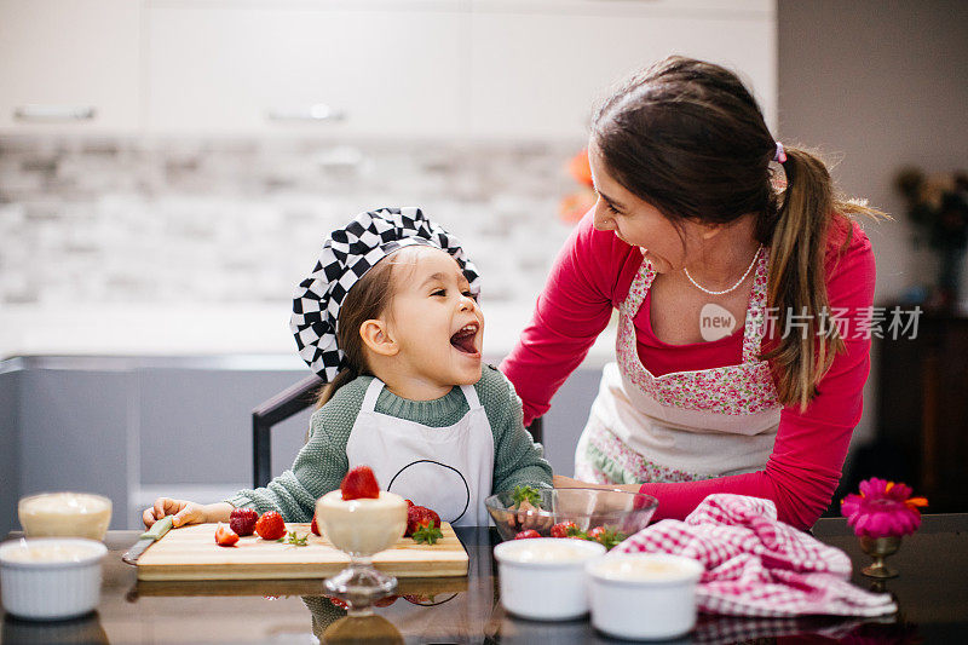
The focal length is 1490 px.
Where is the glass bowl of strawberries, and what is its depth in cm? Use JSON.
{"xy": [570, 513], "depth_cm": 158.7}
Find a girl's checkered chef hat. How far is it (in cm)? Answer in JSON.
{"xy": [352, 268], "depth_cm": 187.7}
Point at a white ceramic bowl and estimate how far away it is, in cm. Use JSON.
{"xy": [644, 594], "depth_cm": 129.1}
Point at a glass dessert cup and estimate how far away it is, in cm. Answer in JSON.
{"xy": [361, 545], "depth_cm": 138.5}
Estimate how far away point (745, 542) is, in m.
1.43
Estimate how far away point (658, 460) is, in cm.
208.1
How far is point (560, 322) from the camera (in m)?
2.04
